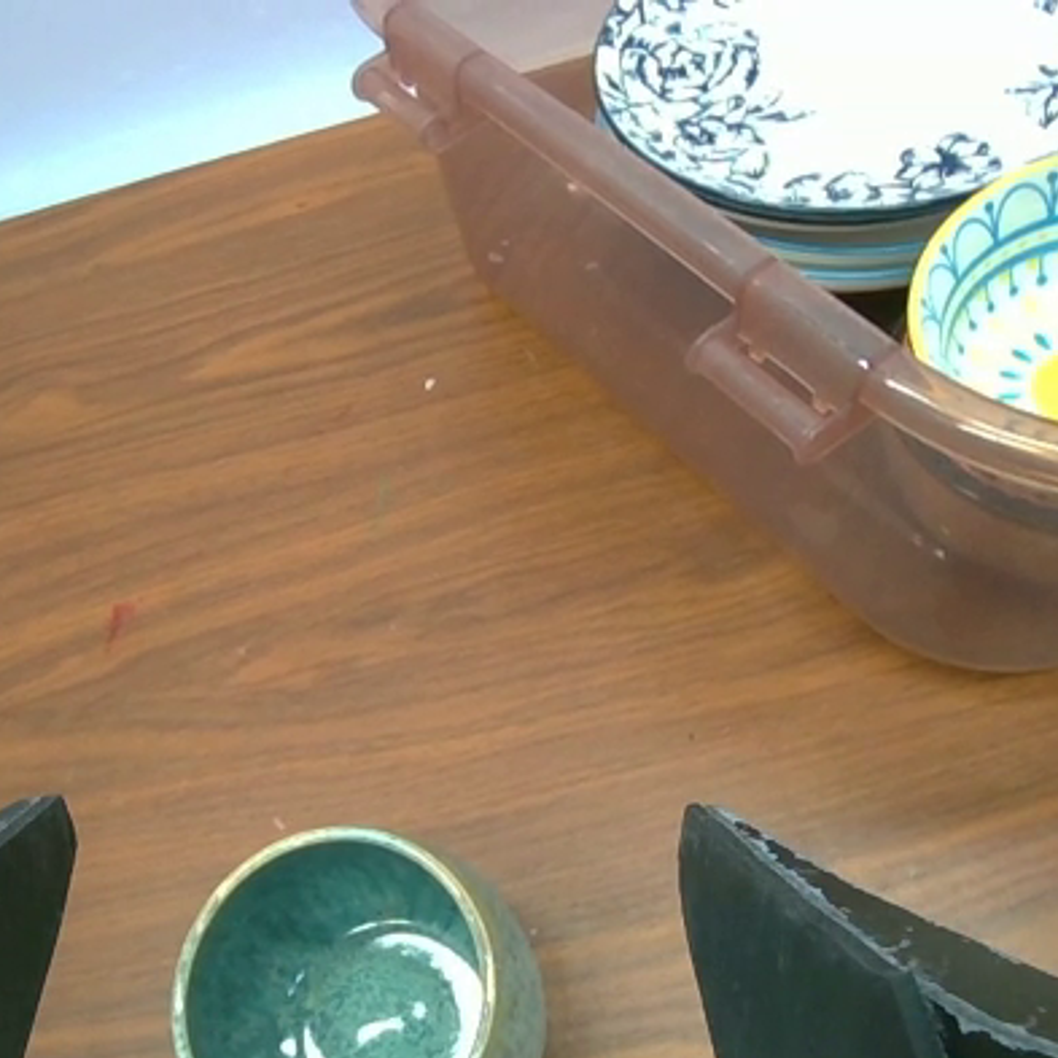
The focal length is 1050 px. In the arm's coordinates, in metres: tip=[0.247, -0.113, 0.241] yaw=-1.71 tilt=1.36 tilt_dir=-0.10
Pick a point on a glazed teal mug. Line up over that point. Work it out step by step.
Glazed teal mug: at (354, 989)
Going straight down, the gripper lands at: (507, 1019)
Error right in the picture ≈ -0.060 m
Error up in the picture ≈ 0.025 m
Picture right, in the arm's axes = (cos(yaw), sin(yaw)) = (cos(-1.71), sin(-1.71)) = (-0.139, -0.990)
Picture up, in the arm's axes = (-sin(yaw), cos(yaw)) = (0.990, -0.139)
Move = error right × picture right + error up × picture up = -0.060 × (-0.139, -0.990) + 0.025 × (0.990, -0.139) = (0.033, 0.056) m
Target = tip + move = (0.247, -0.113) + (0.033, 0.056) = (0.280, -0.057) m
Distance to move = √(0.033² + 0.056²) = 0.065 m
Lined up before the move (within 0.02 m)? 0.065 ≥ 0.02, so no
